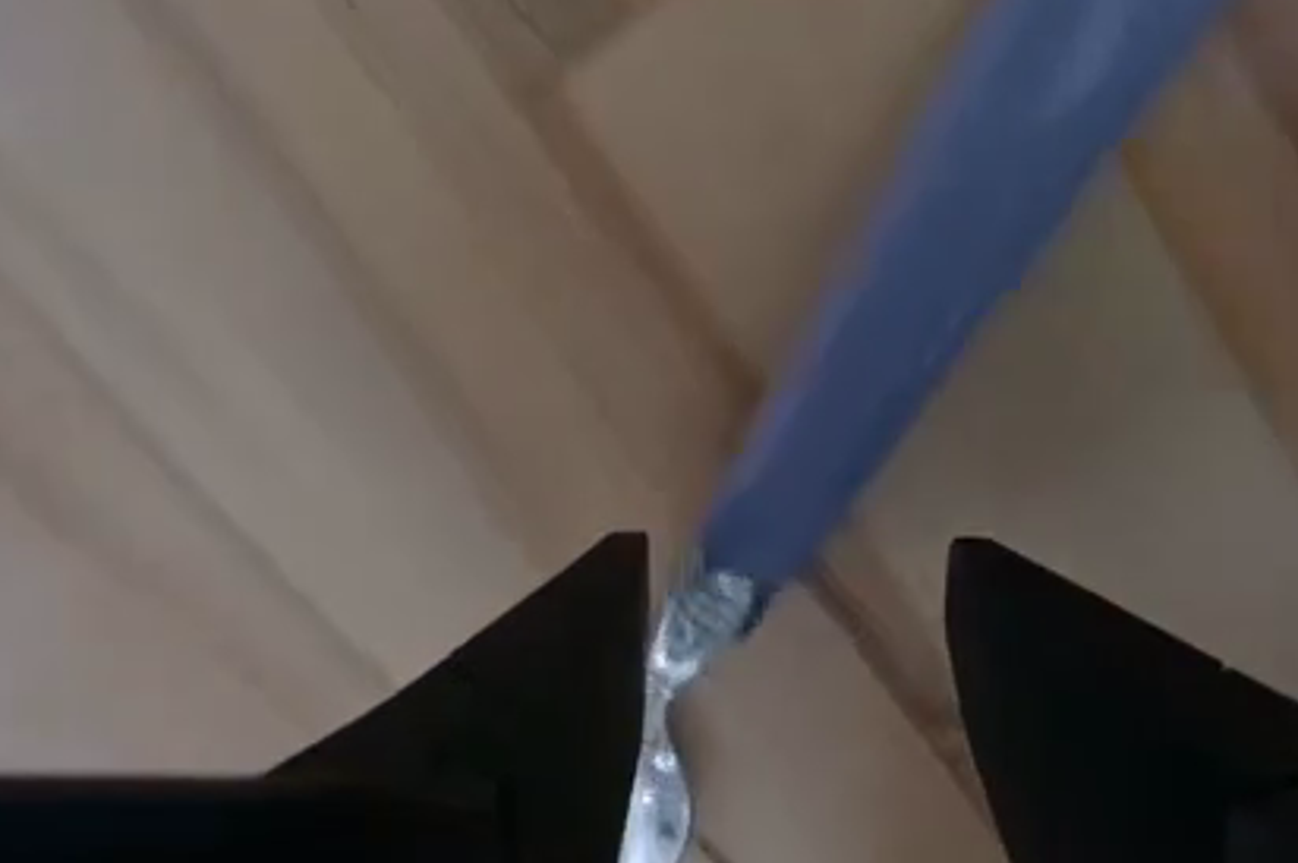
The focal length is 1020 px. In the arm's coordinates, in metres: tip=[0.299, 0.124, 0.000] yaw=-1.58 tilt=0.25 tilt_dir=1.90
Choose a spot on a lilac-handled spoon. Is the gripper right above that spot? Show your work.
Lilac-handled spoon: pixel (971, 247)
Where the gripper would land: (826, 563)
Gap right in the image ≈ 0.013 m
Gap up in the image ≈ 0.037 m
Image right, in the arm's axes = (cos(yaw), sin(yaw)) = (cos(-1.58), sin(-1.58)) = (-0.009, -1.000)
Image up, in the arm's axes = (-sin(yaw), cos(yaw)) = (1.000, -0.009)
Move = gap right × image right + gap up × image up = 0.013 × (-0.009, -1.000) + 0.037 × (1.000, -0.009) = (0.037, -0.013) m
Goal = tip + move = (0.299, 0.124) + (0.037, -0.013) = (0.336, 0.111) m
Length of the move = √(0.037² + (-0.013)²) = 0.039 m
Lined up (within 0.02 m)? 0.039 ≥ 0.02, so no
